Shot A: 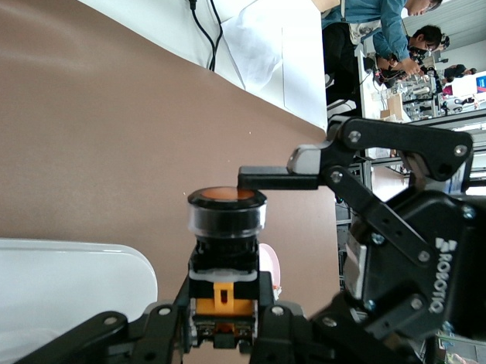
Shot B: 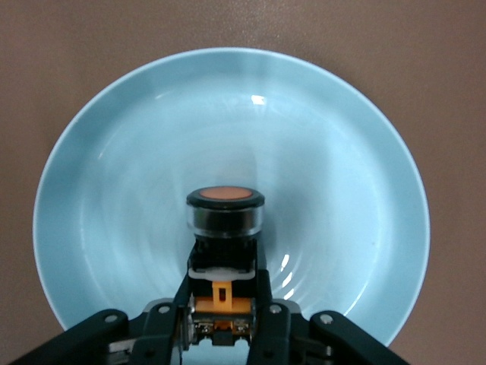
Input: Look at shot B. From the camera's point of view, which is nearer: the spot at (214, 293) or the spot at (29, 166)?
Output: The spot at (214, 293) is in front.
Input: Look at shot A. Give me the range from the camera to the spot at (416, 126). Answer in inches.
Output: Around 5.8 inches.
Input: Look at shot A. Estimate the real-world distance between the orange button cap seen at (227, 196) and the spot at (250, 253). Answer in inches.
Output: The distance is about 1.0 inches.
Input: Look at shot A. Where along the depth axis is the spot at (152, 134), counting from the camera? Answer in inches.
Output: It's about 21.8 inches away.
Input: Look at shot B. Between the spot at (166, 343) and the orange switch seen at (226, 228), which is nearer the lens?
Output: Going with the spot at (166, 343).
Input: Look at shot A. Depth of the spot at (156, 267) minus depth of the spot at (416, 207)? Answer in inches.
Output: Depth difference is 15.1 inches.
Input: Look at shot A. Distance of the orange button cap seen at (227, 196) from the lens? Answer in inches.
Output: About 5.2 inches from the camera.
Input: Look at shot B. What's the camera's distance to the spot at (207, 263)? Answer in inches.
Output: Roughly 4.8 inches from the viewpoint.
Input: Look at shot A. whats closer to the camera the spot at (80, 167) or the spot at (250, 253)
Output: Pretty sure it's the spot at (250, 253).
